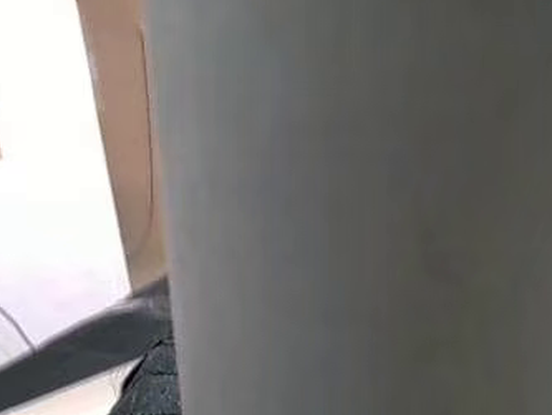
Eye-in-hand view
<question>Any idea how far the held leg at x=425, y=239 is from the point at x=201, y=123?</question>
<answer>~19 mm.</answer>
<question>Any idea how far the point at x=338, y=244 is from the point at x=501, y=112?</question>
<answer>~14 mm.</answer>
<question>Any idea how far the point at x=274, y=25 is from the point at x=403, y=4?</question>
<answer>~9 mm.</answer>
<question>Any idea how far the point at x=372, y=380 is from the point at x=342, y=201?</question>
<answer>~14 mm.</answer>
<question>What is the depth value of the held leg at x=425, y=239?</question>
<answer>~47 mm.</answer>
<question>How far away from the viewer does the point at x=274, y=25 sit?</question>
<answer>~46 mm.</answer>
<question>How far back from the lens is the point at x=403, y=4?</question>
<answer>~43 mm.</answer>
